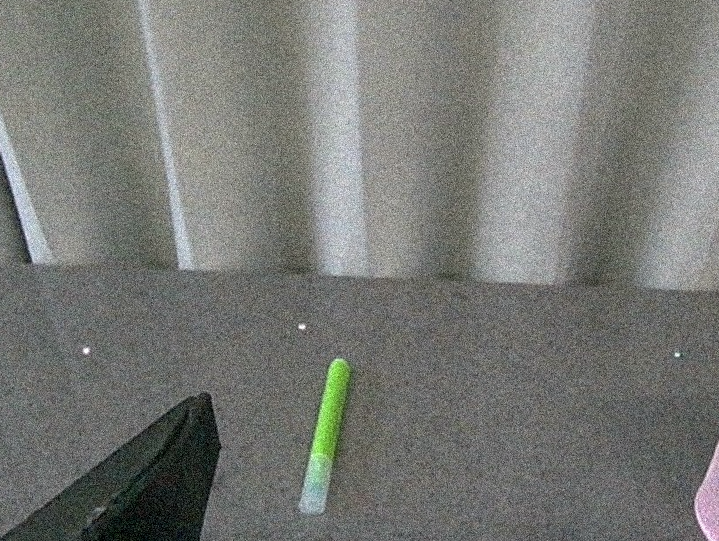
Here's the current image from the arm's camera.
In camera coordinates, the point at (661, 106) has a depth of 58.9 cm.
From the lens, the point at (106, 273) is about 67.0 cm away.
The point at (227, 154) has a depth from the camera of 62.4 cm.
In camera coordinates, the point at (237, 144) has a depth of 62.4 cm.
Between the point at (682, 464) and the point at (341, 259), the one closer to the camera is the point at (682, 464).
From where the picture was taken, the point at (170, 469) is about 8.6 cm away.
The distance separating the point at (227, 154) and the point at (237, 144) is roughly 1.3 cm.
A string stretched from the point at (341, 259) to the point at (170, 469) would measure 57.8 cm.
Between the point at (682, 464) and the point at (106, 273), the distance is 51.3 cm.
